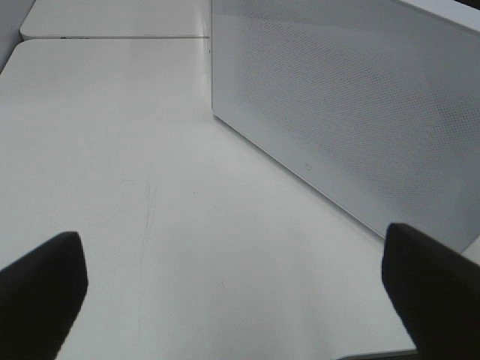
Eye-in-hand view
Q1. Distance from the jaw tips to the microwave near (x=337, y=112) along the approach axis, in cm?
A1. 25.6

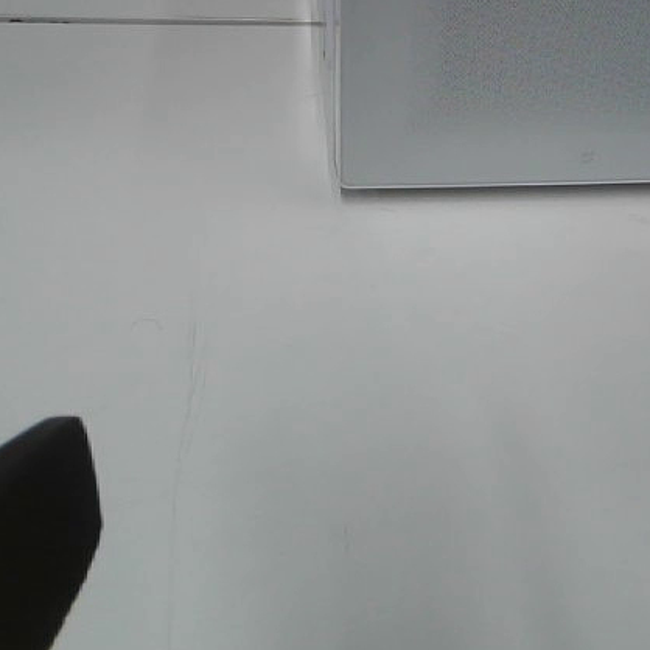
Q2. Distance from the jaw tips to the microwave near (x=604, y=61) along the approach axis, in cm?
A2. 39.7

